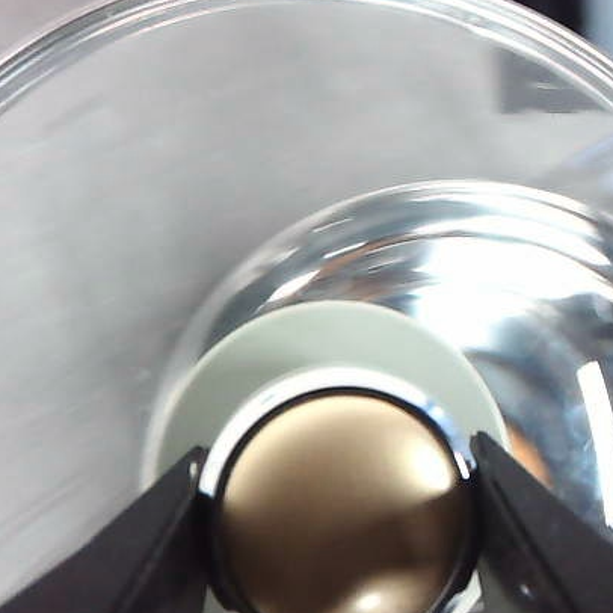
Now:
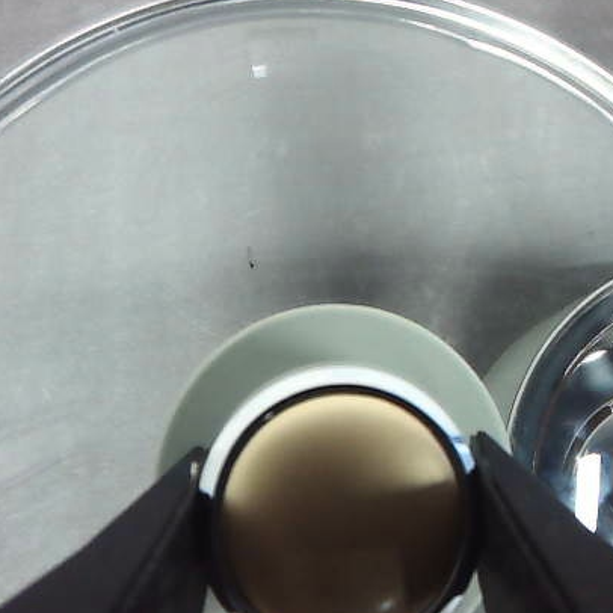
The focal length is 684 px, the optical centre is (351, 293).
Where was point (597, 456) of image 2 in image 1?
hidden
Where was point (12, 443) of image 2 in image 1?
out of view
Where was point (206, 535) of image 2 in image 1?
on the gripper
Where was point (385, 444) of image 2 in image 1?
moved
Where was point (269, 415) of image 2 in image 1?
moved
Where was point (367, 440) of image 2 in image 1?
moved
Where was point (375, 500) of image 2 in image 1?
moved
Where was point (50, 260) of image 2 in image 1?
out of view
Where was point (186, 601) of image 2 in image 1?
on the gripper
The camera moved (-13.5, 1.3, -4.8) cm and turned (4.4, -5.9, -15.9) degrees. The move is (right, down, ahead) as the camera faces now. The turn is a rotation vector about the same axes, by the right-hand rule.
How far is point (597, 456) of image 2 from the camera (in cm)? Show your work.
Same point in image 1: hidden, so can't triangulate
Depth by eye ≈ 38.7 cm
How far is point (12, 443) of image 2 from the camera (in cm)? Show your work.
Same point in image 1: out of view, so can't triangulate
Depth by eye ≈ 43.7 cm
